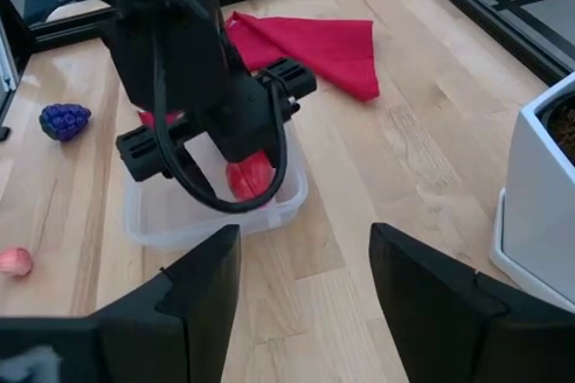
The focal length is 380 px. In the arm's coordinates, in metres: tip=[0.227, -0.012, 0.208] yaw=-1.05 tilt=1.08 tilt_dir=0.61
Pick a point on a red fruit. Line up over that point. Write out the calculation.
Red fruit: at (249, 173)
Going straight down, the gripper lands: below the image
Error right in the image: about -0.060 m
Error up in the image: about 0.183 m
Image right, in the arm's axes = (cos(yaw), sin(yaw)) = (cos(-1.05), sin(-1.05)) = (0.498, -0.867)
Image up, in the arm's axes = (-sin(yaw), cos(yaw)) = (0.867, 0.498)
Move = error right * image right + error up * image up = -0.060 * (0.498, -0.867) + 0.183 * (0.867, 0.498) = (0.129, 0.143) m
Target = tip + move = (0.227, -0.012) + (0.129, 0.143) = (0.356, 0.131) m
Length of the move = sqrt(0.129^2 + 0.143^2) = 0.193 m
Lined up to begin with (within 0.02 m)? 0.193 >= 0.02, so no
